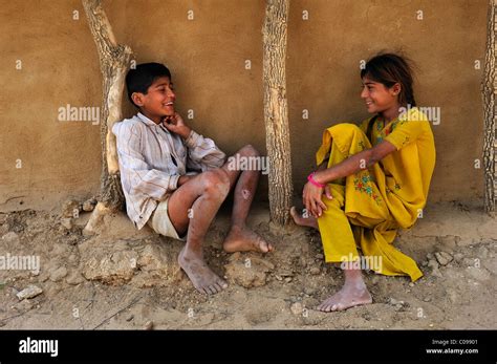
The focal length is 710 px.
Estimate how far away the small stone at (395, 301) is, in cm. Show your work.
Edge pixels: (388, 300), (403, 304)
Real size ≈ 8.0 cm
Size in the image = √((403 - 388)² + (304 - 300)²) = 16 px
Distance = focal length × real size / size in the image = 710 × 8.0 / 16 = 355.0 cm
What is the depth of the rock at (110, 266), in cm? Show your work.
Edge pixels: (83, 267), (137, 266)
Real size ≈ 29.0 cm
Size in the image = √((137 - 83)² + (267 - 266)²) = 54 px
Distance = focal length × real size / size in the image = 710 × 29.0 / 54 = 381.3 cm
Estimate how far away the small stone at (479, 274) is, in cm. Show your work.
Edge pixels: (465, 271), (490, 275)
Real size ≈ 13.0 cm
Size in the image = √((490 - 465)² + (275 - 271)²) = 25 px
Distance = focal length × real size / size in the image = 710 × 13.0 / 25 = 369.2 cm
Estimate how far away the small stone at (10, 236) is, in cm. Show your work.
Edge pixels: (1, 239), (18, 234)
Real size ≈ 10.0 cm
Size in the image = √((18 - 1)² + (239 - 234)²) = 18 px
Distance = focal length × real size / size in the image = 710 × 10.0 / 18 = 394.4 cm
